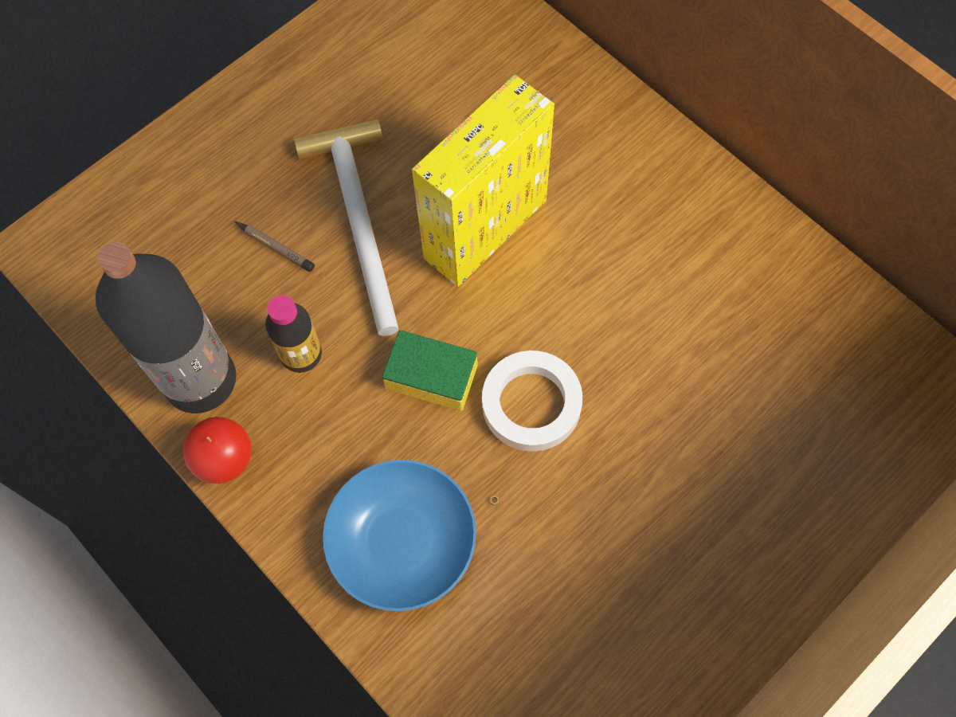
Between the hammer seen at (x=356, y=209) and the bottle seen at (x=163, y=328), the lens is nearest to the bottle.
The estimated depth of the point at (x=123, y=424) from the camera is 216 centimeters.
The distance from the camera to the point at (x=950, y=117) is 108 centimeters.
From the viewpoint of this photo, the box seen at (x=484, y=179) is 117 centimeters away.
The point at (x=479, y=141) lies at roughly 117 centimeters from the camera.
The range from the camera to the point at (x=197, y=436) is 120 centimeters.
